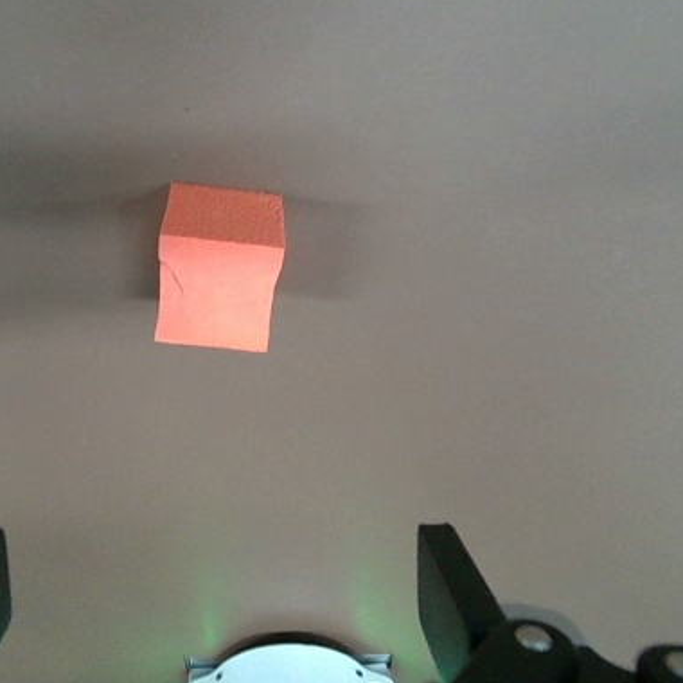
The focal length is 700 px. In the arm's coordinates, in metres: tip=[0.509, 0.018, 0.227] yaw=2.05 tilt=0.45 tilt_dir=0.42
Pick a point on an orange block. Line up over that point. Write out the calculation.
Orange block: pixel (221, 236)
Going straight down, the gripper lands at: (244, 156)
Offset right in the image: about -0.010 m
Offset up in the image: about -0.019 m
Image right, in the arm's axes = (cos(yaw), sin(yaw)) = (cos(2.05), sin(2.05)) = (-0.461, 0.887)
Image up, in the arm's axes = (-sin(yaw), cos(yaw)) = (-0.887, -0.461)
Move = offset right * image right + offset up * image up = -0.010 * (-0.461, 0.887) + (-0.019) * (-0.887, -0.461) = (0.021, 0.000) m
New position = tip + move = (0.509, 0.018) + (0.021, 0.000) = (0.530, 0.018) m
Distance to move = sqrt(0.021^2 + 0.000^2) = 0.021 m
Already lined up (within 0.02 m)? 0.021 >= 0.02, so no
